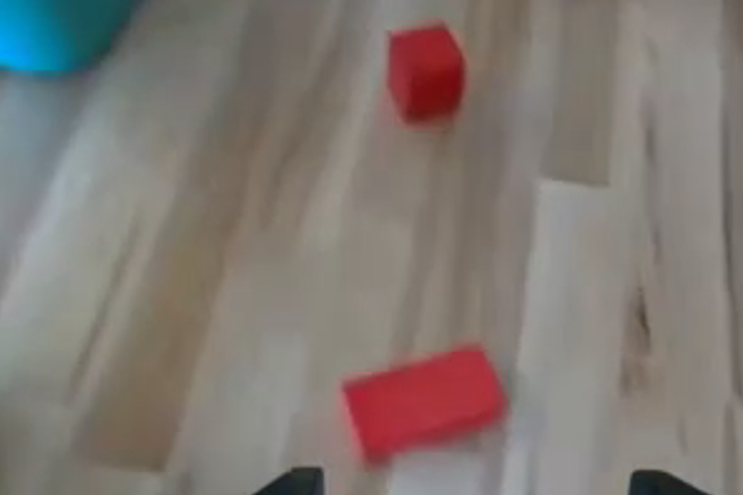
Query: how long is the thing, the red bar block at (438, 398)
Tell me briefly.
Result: 6.2 centimeters.
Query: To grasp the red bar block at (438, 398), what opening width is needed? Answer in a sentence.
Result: I'd estimate 3.3 centimeters.
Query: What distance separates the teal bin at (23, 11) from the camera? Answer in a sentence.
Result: I'd estimate 35.7 centimeters.
